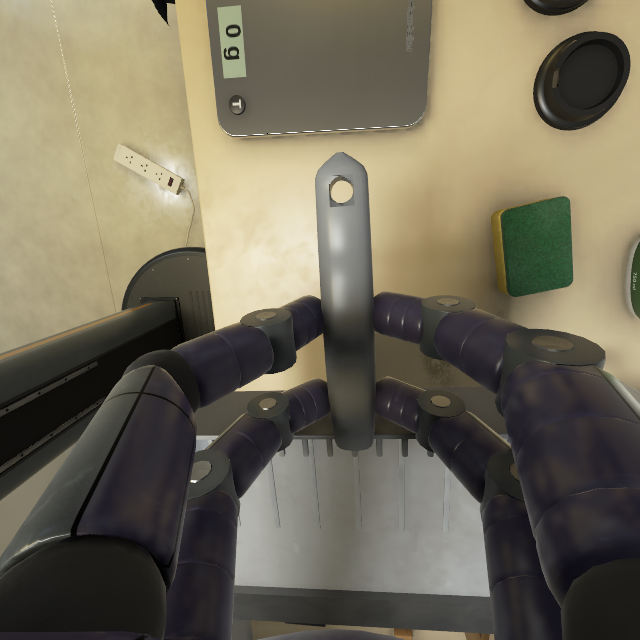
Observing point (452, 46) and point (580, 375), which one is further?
point (452, 46)

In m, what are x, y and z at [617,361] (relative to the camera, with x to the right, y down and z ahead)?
(0.365, 0.051, 0.387)

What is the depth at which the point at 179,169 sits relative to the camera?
1.234 m

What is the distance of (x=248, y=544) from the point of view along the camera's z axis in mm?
241

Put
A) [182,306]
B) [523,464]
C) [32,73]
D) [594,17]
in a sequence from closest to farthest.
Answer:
[523,464]
[594,17]
[182,306]
[32,73]

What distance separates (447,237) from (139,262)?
1.356 metres

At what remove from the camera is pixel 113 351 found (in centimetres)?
80.9

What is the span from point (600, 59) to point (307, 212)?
0.314 meters

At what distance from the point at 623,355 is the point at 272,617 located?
0.474m

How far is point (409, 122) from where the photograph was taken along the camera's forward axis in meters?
0.323

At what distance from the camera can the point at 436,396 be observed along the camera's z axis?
13.6cm

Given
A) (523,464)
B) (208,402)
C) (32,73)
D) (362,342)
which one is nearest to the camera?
(523,464)

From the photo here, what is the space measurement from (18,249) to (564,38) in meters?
1.899

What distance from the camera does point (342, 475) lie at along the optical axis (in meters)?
0.217

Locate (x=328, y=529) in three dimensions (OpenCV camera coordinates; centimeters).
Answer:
(0.6, 15.3, 23.0)

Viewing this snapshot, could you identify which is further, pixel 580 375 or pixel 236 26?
pixel 236 26

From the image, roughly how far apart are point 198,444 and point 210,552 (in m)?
0.151

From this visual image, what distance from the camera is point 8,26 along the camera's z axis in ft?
3.785

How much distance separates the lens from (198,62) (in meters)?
0.342

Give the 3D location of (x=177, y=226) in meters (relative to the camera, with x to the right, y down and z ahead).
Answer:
(-0.585, -0.384, 1.295)

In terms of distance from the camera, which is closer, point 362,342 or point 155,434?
point 155,434

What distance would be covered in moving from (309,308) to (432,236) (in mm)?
288

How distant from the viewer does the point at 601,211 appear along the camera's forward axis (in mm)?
345
